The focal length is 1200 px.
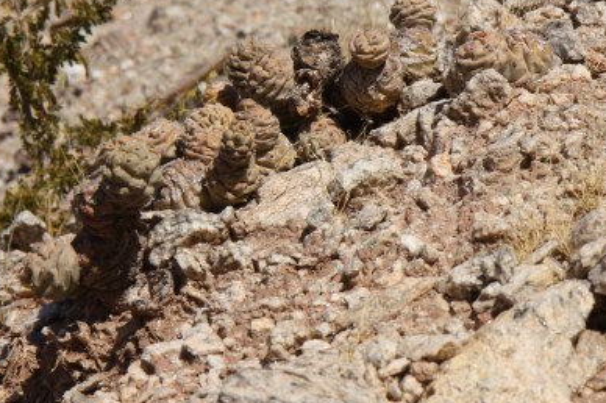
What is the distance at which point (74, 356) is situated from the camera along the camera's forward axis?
4514 millimetres

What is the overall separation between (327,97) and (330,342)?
1513mm

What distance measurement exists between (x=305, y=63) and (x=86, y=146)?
1.64 metres

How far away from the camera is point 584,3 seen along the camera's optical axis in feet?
17.0

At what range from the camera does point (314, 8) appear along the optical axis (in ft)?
25.7

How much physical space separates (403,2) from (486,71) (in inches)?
26.9

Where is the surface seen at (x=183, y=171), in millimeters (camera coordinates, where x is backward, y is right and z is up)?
(-4650, -461, 118)

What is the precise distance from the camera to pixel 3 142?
27.8 ft

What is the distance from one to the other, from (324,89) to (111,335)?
1.38 meters

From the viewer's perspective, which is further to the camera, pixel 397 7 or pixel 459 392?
pixel 397 7

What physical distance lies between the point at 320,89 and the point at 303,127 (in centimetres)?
18

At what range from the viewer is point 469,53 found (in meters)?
4.69

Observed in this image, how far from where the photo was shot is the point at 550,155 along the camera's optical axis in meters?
4.28

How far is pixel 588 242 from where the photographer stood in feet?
12.5

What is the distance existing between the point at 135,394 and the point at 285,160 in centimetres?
126

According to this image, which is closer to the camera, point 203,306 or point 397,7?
point 203,306

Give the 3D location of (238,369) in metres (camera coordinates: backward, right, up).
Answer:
(-3.84, -0.21, -0.53)

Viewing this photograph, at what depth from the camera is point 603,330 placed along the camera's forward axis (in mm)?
3682

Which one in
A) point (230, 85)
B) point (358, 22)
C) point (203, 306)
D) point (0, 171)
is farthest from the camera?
point (0, 171)

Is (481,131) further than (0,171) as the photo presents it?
No

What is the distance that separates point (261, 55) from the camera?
15.8 feet

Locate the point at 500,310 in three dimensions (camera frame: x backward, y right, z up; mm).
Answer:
(-3781, 622, -342)

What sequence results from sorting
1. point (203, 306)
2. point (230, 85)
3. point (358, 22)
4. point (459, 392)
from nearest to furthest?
point (459, 392)
point (203, 306)
point (230, 85)
point (358, 22)
